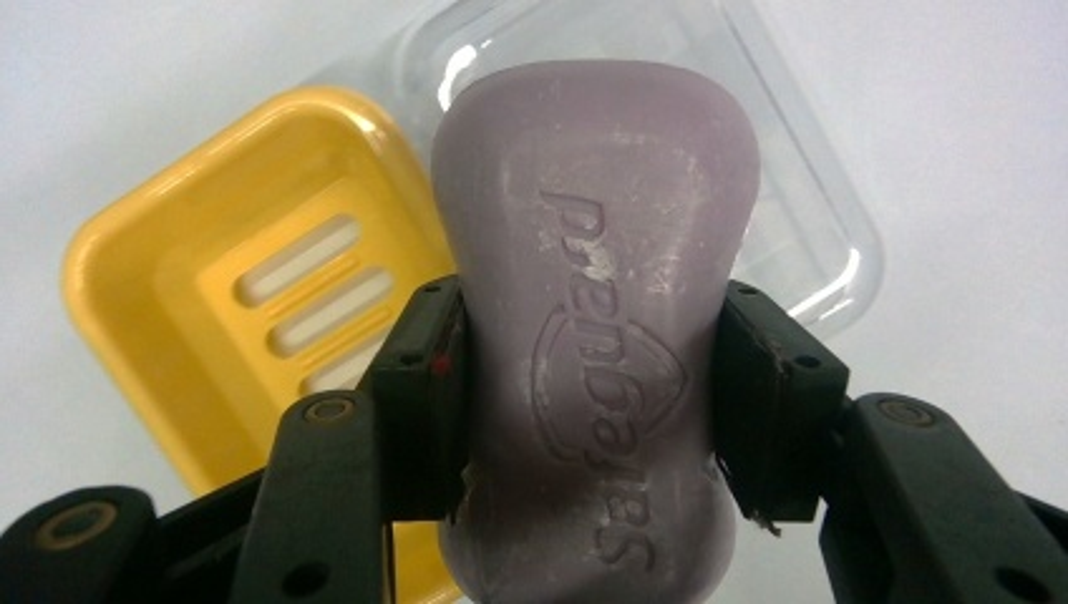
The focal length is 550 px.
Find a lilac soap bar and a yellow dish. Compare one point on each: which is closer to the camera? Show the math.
Lilac soap bar: at (598, 164), depth ≈ 6.6 cm
Yellow dish: at (243, 273), depth ≈ 15.7 cm
Depths: 6.6 < 15.7
Closer to the camera: lilac soap bar
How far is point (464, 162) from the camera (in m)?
0.070
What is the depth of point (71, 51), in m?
0.158
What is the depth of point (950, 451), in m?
0.060
